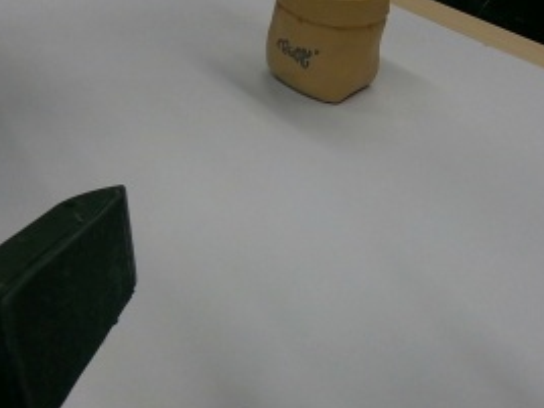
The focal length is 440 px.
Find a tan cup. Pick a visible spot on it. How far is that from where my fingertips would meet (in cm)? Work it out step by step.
Where the fingertips would meet: pixel (342, 199), depth ≈ 11.2 cm
Tan cup: pixel (327, 23), depth ≈ 27.9 cm
Forward = object depth - fingertip depth = 27.9 - 11.2 = 16.7 cm
Right of the fingertips ≈ 0.4 cm
Down from the fingertips ≈ -10.2 cm
Straight-line distance = √(forward² + right² + down²) = √(16.7² + 0.4² + (-10.2)²) = 19.6 cm
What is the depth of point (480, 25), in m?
0.498
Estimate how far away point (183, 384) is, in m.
0.167
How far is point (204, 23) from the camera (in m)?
0.410
